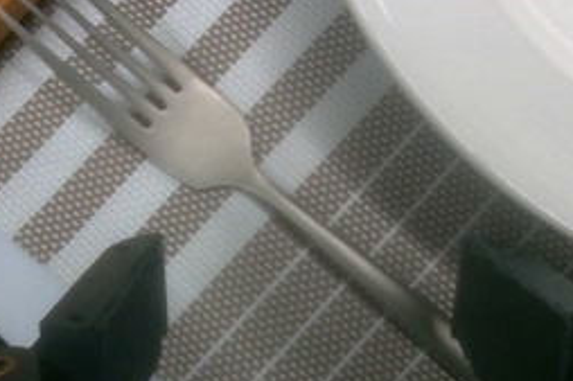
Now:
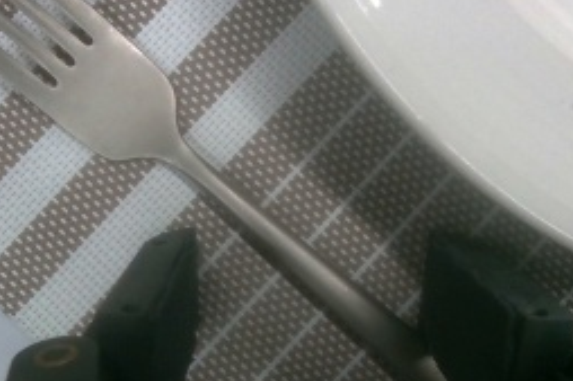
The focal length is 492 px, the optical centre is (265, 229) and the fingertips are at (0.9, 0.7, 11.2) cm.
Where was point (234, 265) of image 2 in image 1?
[302, 280]
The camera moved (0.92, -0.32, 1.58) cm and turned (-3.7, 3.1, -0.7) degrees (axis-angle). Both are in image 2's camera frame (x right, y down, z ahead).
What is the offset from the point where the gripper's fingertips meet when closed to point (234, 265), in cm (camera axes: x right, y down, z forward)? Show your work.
In image 1: (302, 280)
Lens distortion: small
Without the rotation = (302, 280) rotated by (3.7, -3.1, 0.7) degrees = (275, 248)
Disparity in x = 275 - 234 = 41 px
Pixels from centre = 275 - 265 = 10 px
Depth = (focal length * move right - pixels from centre * move ahead) / disparity = (492 * 0.92 - 10 * 1.58) / 41 = (452.64 - 15.8) / 41 = 436.84 / 41 = 10.7 cm
Right of the camera = (x - centre x) * depth / focal length = (234 - 265) * 10.7 / 492 = -0.7 cm
Down from the camera = (y - centre y) * depth / focal length = (265 - 229) * 10.7 / 492 = 0.8 cm
From the fingertips = (right, down, depth) - fingertips = (-0.7, 0.8, 10.7) - (0.9, 0.7, 11.2) = (-1.6, 0.1, -0.5) cm
Is that point where the fingertips would close? yes
